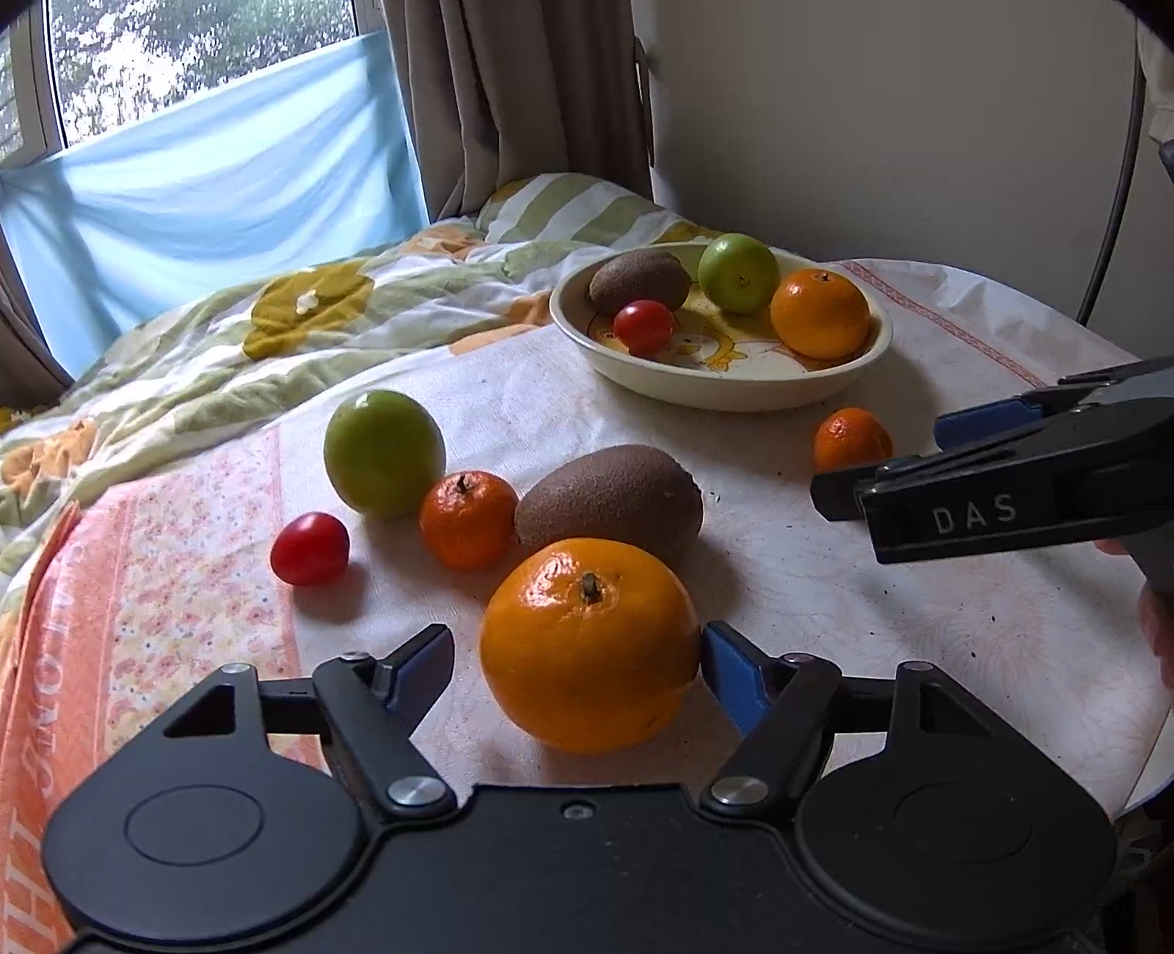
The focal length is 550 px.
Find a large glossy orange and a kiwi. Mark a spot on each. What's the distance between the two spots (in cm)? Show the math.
Large glossy orange: pixel (588, 634), depth ≈ 12.1 cm
Kiwi: pixel (633, 494), depth ≈ 18.3 cm
Gap across the image ≈ 3.7 cm
Depth gap = 18.3 − 12.1 = 6.2 cm
Straight-line distance = √(gap across the image² + depth gap²) = √(3.7² + 6.2²) = 7.2 cm
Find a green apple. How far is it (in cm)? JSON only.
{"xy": [385, 445], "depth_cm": 20.8}
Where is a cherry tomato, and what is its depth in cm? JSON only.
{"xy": [312, 551], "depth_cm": 19.7}
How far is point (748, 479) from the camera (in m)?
0.230
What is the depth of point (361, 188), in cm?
119.3
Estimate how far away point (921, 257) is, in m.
0.750
